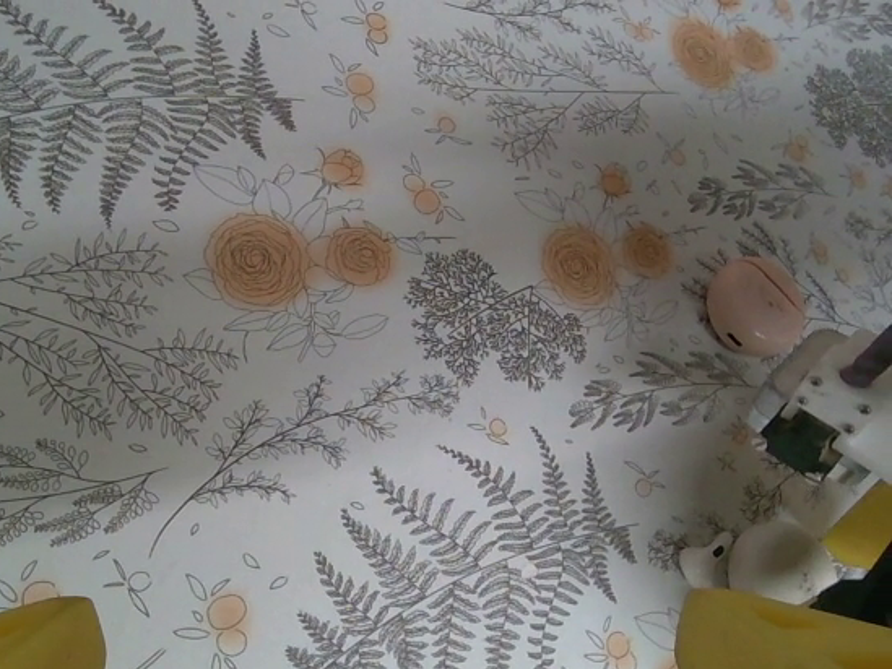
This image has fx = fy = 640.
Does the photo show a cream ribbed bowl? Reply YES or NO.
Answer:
NO
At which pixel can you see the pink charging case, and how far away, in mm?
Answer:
(754, 304), 293 mm
